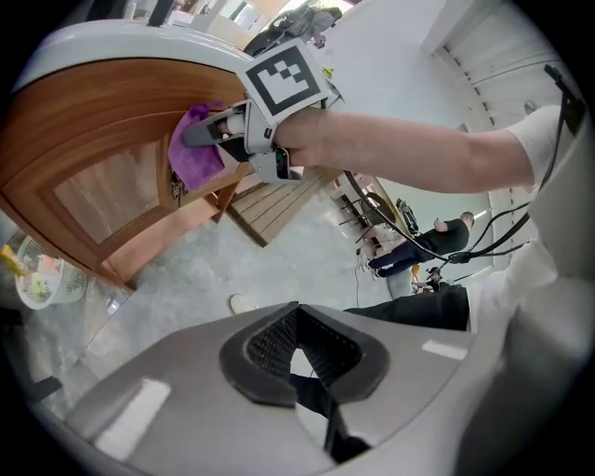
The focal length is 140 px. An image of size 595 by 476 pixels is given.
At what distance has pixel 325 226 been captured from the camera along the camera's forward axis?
1729 mm

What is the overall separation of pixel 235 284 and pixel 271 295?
0.839 feet

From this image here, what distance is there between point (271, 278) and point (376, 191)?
1.79m

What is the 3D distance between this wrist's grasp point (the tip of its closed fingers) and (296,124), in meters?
0.18

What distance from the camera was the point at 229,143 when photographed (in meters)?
0.16

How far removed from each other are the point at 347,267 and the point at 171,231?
5.610 ft

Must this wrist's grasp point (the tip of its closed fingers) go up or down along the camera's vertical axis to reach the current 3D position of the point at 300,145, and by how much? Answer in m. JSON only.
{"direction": "up", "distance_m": 0.165}

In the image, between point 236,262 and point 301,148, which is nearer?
point 301,148

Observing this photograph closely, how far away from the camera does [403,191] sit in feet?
6.96

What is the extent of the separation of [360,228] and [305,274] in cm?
189.2

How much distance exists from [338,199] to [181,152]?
252.7 cm

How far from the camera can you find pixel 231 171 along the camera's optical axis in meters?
0.44

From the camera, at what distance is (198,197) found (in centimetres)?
39.9

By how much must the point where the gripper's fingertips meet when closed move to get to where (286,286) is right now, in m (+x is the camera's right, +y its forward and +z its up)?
(-0.089, 0.884, -0.330)

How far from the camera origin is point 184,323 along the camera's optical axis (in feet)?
1.64

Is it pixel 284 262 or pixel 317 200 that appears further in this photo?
pixel 317 200

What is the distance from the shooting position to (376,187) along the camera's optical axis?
1.73 metres

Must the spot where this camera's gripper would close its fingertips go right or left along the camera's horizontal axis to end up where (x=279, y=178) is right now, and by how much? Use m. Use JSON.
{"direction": "left", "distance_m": 0.035}

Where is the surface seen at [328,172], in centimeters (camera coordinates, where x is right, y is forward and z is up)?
(49.1, 209.1, 99.8)

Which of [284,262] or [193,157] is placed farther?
[284,262]

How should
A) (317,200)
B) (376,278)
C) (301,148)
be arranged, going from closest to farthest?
1. (301,148)
2. (317,200)
3. (376,278)

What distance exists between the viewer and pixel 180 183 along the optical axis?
0.886 ft

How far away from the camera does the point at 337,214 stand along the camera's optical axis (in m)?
2.14

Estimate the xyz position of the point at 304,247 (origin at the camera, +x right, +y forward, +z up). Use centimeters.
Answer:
(6.3, 130.5, -12.0)

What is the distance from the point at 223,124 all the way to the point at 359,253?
2227 mm

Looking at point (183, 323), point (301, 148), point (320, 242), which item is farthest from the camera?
point (320, 242)

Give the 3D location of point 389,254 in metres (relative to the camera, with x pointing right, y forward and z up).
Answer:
(1.283, 1.757, -0.271)
